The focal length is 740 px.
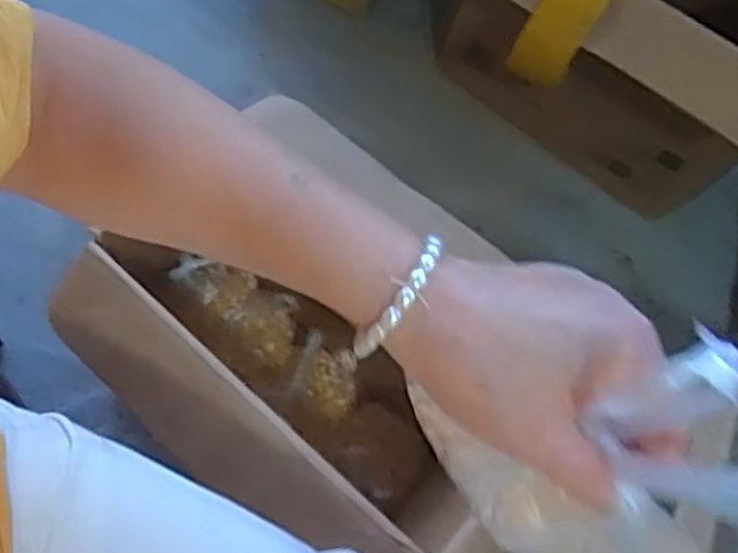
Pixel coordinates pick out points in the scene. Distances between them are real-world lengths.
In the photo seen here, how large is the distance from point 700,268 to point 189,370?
75.1 cm

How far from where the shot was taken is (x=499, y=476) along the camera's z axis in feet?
1.30

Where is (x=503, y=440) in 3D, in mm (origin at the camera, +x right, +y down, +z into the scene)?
(44, 55, 288)

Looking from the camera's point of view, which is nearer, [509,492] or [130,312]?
[509,492]

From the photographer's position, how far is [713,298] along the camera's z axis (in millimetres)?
1074

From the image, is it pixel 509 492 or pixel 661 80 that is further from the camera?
pixel 661 80

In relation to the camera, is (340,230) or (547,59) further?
(547,59)

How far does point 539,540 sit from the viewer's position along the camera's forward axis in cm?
39.1

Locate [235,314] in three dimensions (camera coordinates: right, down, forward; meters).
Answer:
(-0.168, 0.044, 0.906)

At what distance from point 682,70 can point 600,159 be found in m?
0.24

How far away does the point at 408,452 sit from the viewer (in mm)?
901

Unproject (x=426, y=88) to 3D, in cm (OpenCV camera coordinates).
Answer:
(8.4, -29.8, 116.2)

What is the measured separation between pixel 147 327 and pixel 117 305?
0.03m

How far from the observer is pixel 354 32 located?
3.723ft

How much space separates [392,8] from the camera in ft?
3.69

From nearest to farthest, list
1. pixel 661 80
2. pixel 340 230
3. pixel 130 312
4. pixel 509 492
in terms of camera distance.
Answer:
1. pixel 340 230
2. pixel 509 492
3. pixel 130 312
4. pixel 661 80

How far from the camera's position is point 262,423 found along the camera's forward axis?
60.5 cm

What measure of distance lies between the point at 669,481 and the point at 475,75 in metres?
0.91

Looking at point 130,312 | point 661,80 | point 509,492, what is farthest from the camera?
point 661,80

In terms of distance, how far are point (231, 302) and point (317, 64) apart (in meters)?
0.49

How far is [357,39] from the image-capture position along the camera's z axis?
3.738 ft

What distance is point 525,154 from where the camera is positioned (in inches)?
45.35

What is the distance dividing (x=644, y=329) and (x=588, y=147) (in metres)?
0.84
